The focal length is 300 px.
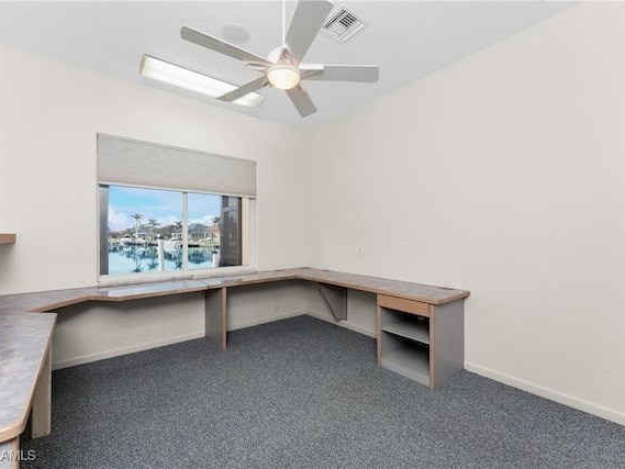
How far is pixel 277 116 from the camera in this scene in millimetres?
4112

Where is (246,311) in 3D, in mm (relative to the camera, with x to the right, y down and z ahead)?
(-893, 1040, 4092)

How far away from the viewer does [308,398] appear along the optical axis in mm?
2336

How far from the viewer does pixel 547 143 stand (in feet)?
7.62

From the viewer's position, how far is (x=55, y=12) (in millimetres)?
2211

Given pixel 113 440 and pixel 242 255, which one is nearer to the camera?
pixel 113 440

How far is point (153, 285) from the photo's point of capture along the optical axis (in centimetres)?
319

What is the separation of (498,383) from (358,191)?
8.09 feet

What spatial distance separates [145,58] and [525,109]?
126 inches

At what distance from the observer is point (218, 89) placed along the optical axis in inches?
125

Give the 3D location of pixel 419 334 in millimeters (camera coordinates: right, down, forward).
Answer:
(960, 901, 2729)

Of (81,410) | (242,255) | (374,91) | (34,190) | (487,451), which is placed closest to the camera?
(487,451)

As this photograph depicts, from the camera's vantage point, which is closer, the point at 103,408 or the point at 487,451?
the point at 487,451

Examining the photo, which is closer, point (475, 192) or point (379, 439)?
point (379, 439)

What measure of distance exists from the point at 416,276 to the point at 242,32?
276 cm

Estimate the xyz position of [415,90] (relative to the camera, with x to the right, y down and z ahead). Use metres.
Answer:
(1.10, -1.53, 3.21)

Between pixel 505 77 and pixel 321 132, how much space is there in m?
2.45

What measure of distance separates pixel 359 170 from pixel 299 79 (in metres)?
2.15

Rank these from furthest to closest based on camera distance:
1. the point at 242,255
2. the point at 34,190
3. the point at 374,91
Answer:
the point at 242,255 > the point at 374,91 > the point at 34,190

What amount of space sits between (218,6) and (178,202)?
84.9 inches

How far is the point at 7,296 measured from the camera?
2.56 meters

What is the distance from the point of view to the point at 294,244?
4554 millimetres

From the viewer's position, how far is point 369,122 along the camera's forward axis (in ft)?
12.3
